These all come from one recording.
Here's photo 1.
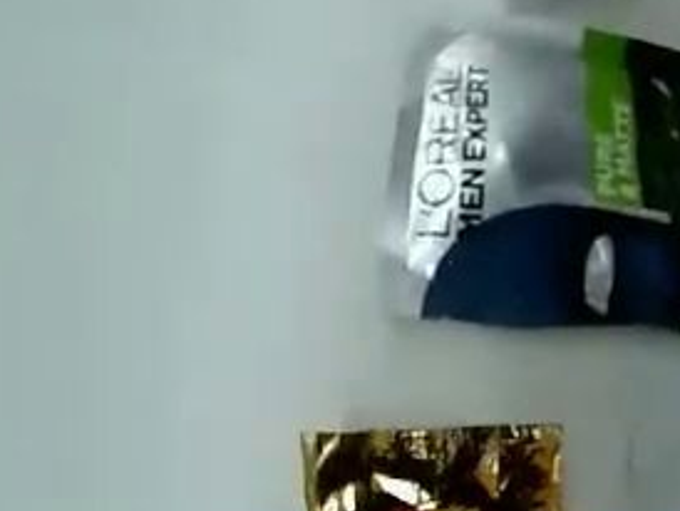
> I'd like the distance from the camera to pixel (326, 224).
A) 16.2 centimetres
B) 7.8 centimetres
A
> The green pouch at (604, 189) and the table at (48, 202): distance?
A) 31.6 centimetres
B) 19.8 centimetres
B
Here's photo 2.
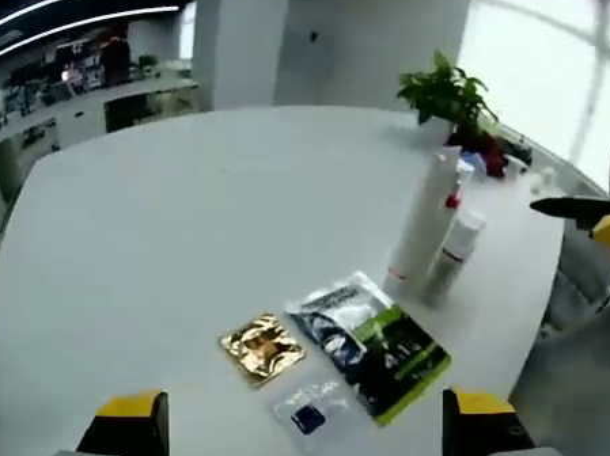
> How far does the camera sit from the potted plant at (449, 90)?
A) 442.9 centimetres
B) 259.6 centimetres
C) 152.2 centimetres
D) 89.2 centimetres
D
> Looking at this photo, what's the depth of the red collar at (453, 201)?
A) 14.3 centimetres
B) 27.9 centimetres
B
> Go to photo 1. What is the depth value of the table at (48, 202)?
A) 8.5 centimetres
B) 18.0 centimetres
B
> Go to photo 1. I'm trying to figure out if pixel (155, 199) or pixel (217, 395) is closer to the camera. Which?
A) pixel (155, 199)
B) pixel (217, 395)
B
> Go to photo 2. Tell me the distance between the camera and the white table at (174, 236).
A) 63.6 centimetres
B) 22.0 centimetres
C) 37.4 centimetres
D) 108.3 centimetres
C
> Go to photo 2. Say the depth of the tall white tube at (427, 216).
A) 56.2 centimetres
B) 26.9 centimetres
B
